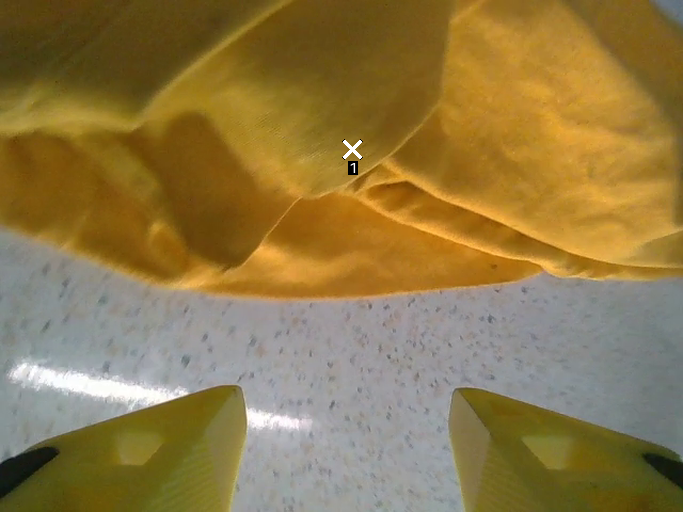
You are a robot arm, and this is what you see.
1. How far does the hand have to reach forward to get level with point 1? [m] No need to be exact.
Approx. 0.05 meters
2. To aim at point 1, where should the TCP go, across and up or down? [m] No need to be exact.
Right by 0.00 meters and up by 0.05 meters
